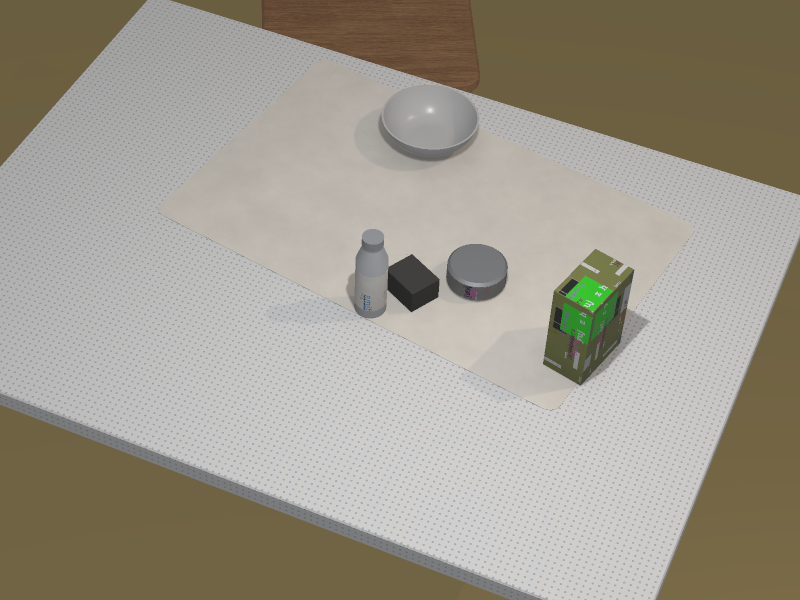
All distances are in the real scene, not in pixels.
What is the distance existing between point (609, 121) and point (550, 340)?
1.917 m

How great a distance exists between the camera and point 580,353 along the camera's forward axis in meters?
2.347

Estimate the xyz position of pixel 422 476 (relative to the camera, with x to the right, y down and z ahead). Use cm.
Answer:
(2.9, 22.6, 227.4)

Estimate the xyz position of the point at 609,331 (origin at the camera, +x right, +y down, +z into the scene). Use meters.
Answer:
(0.280, 0.042, 2.377)

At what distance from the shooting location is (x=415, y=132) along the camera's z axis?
2718 millimetres

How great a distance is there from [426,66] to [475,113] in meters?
0.925

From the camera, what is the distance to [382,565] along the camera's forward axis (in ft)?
10.885

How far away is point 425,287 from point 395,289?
1.87 inches

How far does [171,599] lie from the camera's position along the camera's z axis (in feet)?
10.657

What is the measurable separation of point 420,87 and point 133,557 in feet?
3.687

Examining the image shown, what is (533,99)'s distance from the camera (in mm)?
4247

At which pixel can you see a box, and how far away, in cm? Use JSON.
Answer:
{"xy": [412, 283], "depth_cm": 245.3}

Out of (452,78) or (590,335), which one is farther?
(452,78)

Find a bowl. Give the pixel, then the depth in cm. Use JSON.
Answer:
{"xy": [430, 120], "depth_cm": 273.6}

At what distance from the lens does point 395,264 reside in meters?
2.477

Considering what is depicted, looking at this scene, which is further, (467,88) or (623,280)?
(467,88)

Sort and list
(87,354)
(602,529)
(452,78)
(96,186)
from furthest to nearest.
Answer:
(452,78) > (96,186) > (87,354) > (602,529)

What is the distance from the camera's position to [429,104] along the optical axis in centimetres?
273.8

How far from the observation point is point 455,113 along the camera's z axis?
107.40 inches
